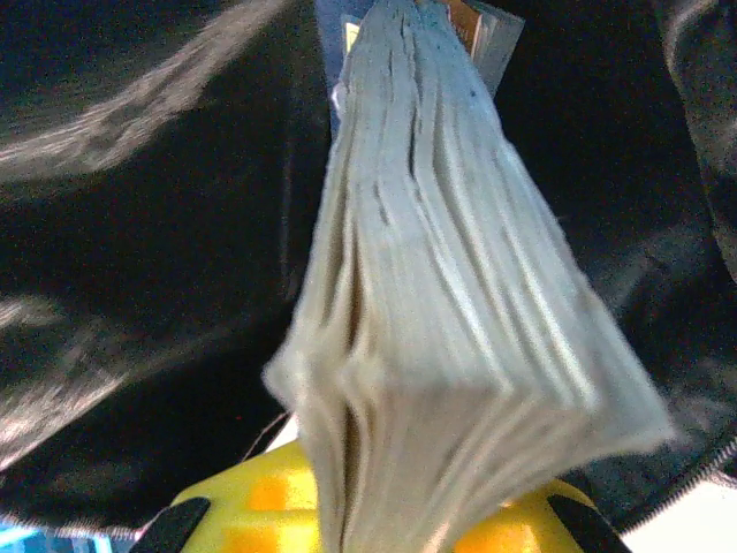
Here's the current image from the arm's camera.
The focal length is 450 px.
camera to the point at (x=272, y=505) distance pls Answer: It's roughly 7.2 centimetres from the lens.
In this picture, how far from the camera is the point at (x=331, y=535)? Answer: It's 5.5 centimetres away.
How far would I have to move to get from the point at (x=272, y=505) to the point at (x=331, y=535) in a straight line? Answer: They're about 2.1 centimetres apart.
